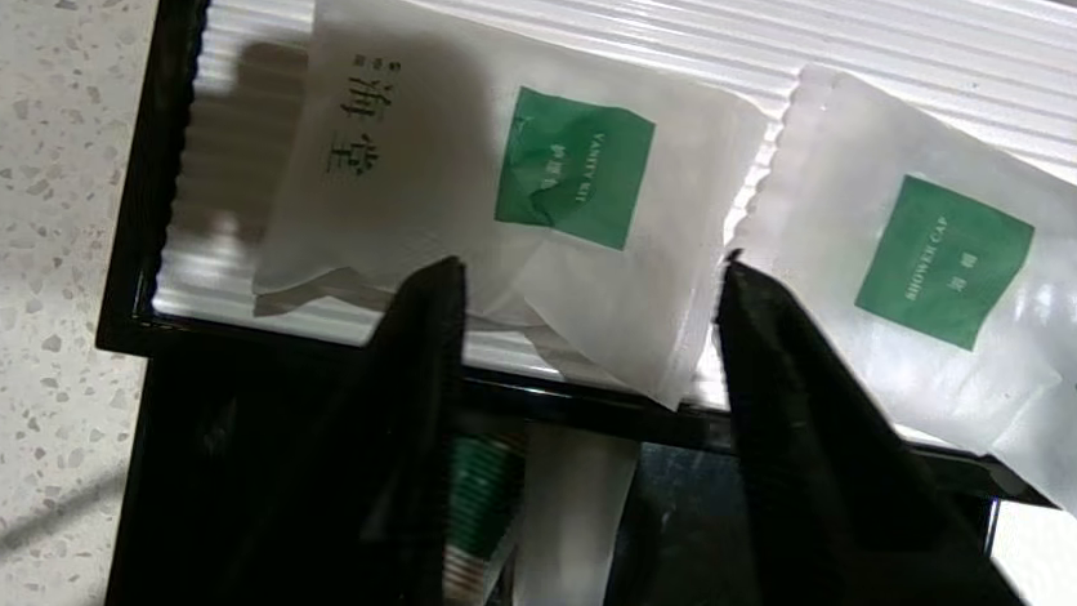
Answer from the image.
Mirror this picture across its vertical midline: is the labelled pouch now left or right of centre?

Left.

For the labelled pouch to be kept by the crop, which half of the frame should be trimmed off, right or left?

Left.

